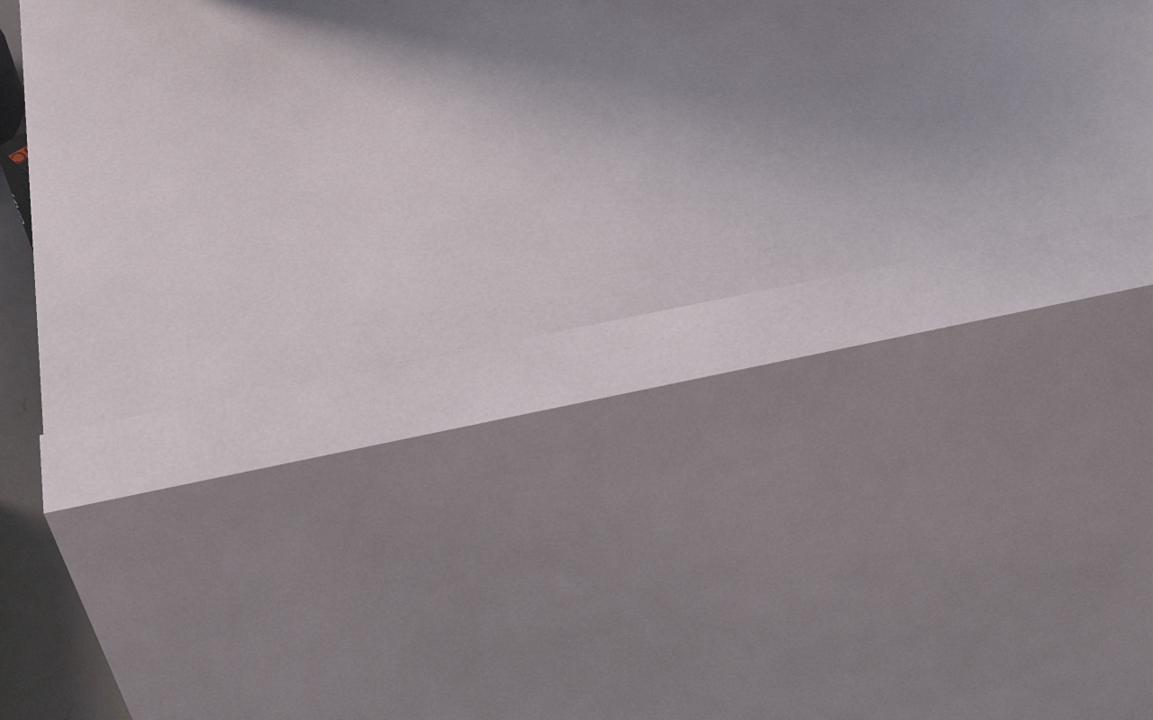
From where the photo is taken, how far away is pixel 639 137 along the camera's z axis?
1.012 feet

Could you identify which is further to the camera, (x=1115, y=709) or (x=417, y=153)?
(x=1115, y=709)

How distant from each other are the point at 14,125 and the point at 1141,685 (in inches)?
21.26

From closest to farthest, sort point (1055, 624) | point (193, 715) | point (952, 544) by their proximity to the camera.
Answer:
point (193, 715) → point (952, 544) → point (1055, 624)

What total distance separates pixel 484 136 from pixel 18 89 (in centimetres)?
49.8

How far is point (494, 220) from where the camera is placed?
11.61 inches

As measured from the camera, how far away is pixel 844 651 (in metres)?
0.345

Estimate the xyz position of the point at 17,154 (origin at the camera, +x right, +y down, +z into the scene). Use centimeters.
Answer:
(-19.5, -7.2, 59.7)

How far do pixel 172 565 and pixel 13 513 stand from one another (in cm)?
36.7

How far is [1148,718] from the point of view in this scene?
0.405 m

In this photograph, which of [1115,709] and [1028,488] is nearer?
[1028,488]

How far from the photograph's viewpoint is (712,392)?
27.3cm

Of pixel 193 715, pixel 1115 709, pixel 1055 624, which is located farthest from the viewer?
pixel 1115 709

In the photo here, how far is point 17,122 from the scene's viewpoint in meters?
0.743

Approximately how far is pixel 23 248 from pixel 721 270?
0.485m

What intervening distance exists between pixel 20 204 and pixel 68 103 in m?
0.316

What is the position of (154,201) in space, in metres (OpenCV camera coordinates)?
(-0.074, -0.028, 0.300)

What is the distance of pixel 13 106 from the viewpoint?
0.738 metres

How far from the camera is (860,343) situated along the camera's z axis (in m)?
0.274

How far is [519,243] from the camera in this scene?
0.291m

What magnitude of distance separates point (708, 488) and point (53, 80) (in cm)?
14.5

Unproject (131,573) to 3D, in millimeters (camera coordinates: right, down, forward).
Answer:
(-70, 34, 271)
